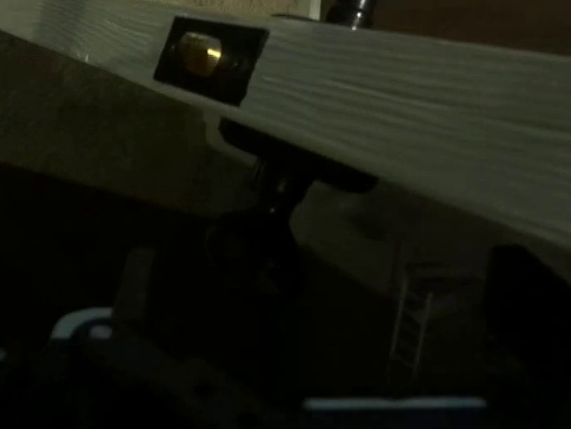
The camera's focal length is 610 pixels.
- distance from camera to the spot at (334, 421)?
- Roughly 9.7 cm.
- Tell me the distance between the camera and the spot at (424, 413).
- Roughly 9.8 cm from the viewpoint.
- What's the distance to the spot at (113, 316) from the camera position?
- It's roughly 12.4 cm from the lens.
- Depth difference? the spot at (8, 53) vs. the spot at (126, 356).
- By about 87.9 cm.
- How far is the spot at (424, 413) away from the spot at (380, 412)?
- Straight line: 0.7 cm.
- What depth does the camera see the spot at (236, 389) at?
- The spot at (236, 389) sits about 9.1 cm away.
